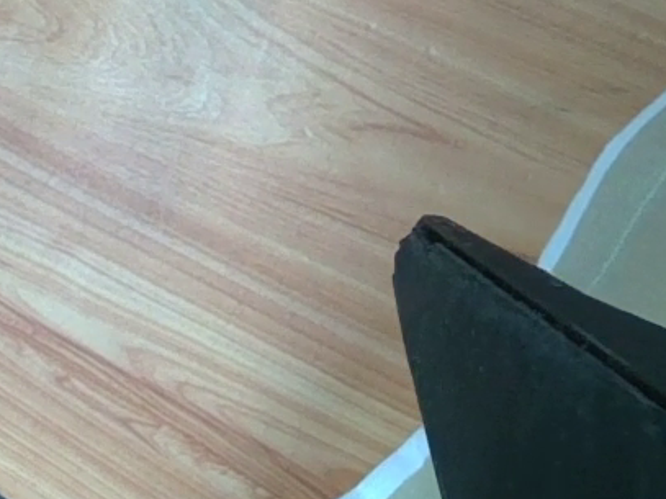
What is the depth value of the spot at (x=120, y=66)? Answer in inches. A rough figure will do. Number only.
Answer: 14
For this image, determine the depth of the spot at (x=125, y=329). Answer in inches. A rough figure will do. Number only.
Answer: 14
Camera-to-spot at (x=480, y=215) range? Answer in inches. A rough figure will do. Number only.
Answer: 13
the depth at the spot at (x=509, y=287)? Answer in inches. A rough figure will do. Number only.
Answer: 5
So how far is the spot at (x=189, y=210) from the spot at (x=470, y=138)? Answer in inches. A rough figure will do. Number only.
Answer: 4
Estimate depth: the spot at (x=169, y=188). Answer in inches. A rough figure will do. Number only.
Answer: 14
